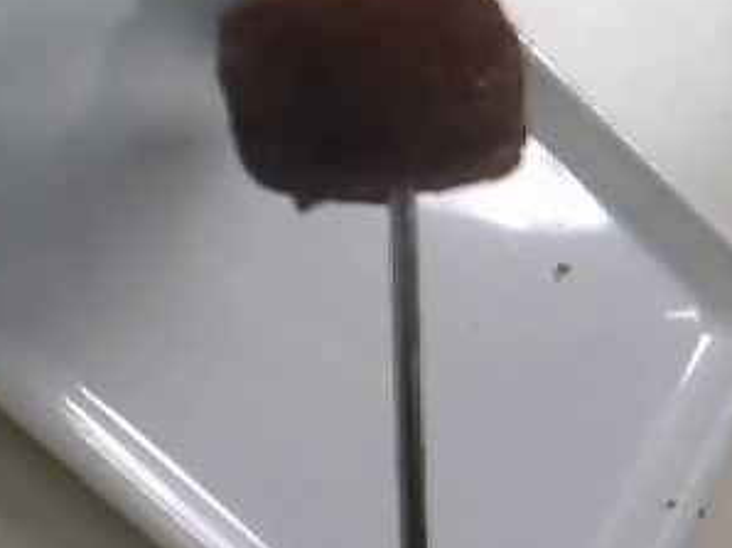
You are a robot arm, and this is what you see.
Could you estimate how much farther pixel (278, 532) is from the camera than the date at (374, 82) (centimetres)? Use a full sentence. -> Compared with the date at (374, 82), pixel (278, 532) is farther from the lens by 16.6cm.
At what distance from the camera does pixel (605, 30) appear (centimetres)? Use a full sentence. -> Looking through the camera, pixel (605, 30) is about 39.5cm away.
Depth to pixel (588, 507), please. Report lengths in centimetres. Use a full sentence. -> The camera depth at pixel (588, 507) is 30.4cm.
